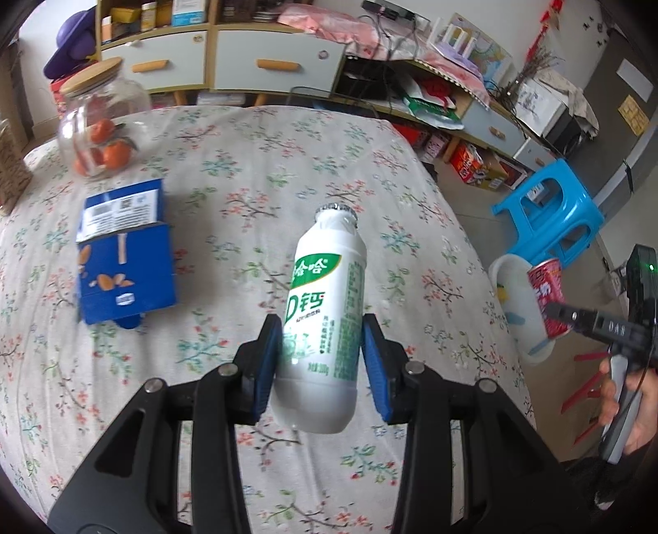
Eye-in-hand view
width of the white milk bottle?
Around 0.034m
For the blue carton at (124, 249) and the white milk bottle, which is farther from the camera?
The blue carton
